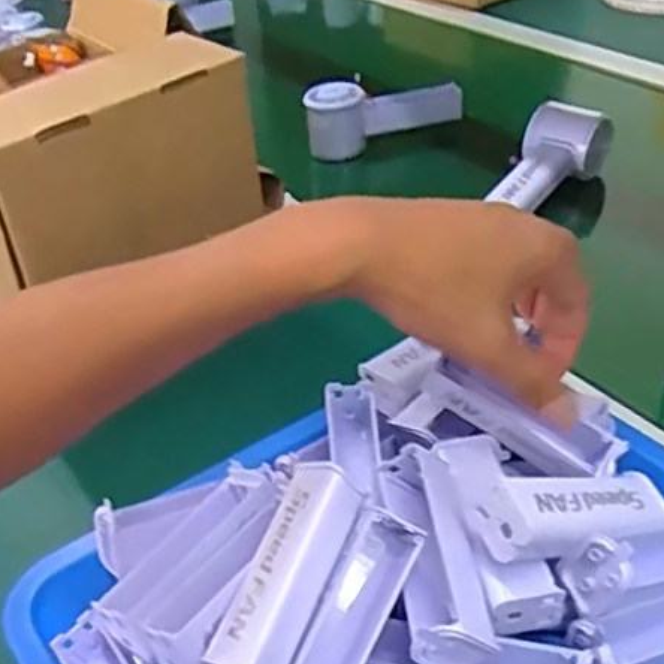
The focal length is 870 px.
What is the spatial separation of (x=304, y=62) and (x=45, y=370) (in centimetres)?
150.5

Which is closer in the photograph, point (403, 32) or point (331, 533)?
point (331, 533)

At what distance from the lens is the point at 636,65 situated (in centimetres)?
116.4

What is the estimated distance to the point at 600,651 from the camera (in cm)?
37.0

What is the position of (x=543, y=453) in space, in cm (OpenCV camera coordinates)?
(10.9, 6.4, 45.8)

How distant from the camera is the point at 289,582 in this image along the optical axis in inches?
14.36

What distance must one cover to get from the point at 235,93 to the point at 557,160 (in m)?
0.335

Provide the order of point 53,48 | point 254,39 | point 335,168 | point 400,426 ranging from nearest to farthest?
point 400,426 < point 53,48 < point 335,168 < point 254,39

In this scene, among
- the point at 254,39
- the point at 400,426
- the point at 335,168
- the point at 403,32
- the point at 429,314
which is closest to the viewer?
the point at 429,314

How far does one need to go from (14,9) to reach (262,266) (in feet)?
3.654

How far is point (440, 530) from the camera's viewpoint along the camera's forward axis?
0.393 m

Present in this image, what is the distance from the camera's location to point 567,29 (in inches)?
49.64

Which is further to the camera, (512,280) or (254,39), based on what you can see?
(254,39)

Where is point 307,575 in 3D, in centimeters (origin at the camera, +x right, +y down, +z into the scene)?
(-1.1, 10.5, 37.0)

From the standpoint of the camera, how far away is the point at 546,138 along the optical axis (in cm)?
80.5

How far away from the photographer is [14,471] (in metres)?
0.357

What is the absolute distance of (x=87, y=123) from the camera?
0.493 m

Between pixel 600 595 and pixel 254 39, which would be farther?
pixel 254 39

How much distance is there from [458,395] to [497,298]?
3.13 inches

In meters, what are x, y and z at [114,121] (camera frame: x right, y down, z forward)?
(-0.124, -0.119, 0.497)

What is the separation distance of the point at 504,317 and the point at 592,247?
177.1 cm

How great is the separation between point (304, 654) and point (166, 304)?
0.517ft

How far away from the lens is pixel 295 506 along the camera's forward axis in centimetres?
39.0
